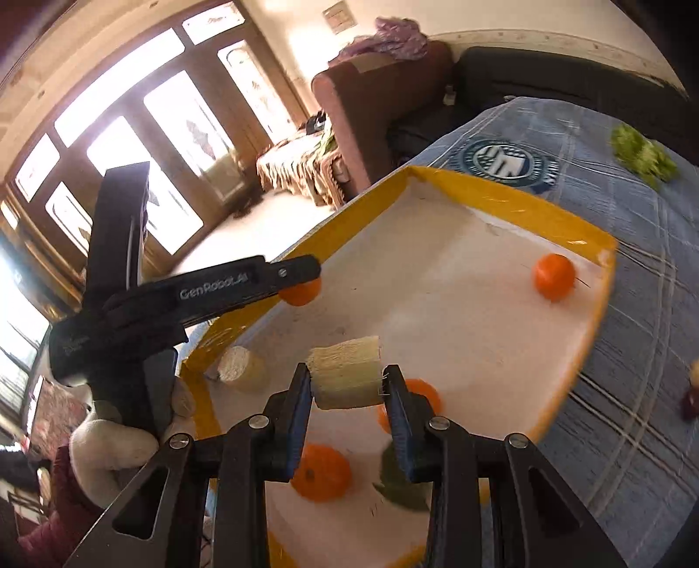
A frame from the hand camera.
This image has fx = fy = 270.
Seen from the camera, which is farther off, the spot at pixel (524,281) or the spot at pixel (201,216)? The spot at pixel (201,216)
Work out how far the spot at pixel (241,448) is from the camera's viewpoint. 6.4 cm
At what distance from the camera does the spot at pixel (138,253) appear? 9.6 cm
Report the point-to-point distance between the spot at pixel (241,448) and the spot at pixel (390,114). 143.7 cm
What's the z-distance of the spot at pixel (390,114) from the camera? 108.7 cm
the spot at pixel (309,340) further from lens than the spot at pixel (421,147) No
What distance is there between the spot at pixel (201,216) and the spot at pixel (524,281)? 310.2 cm
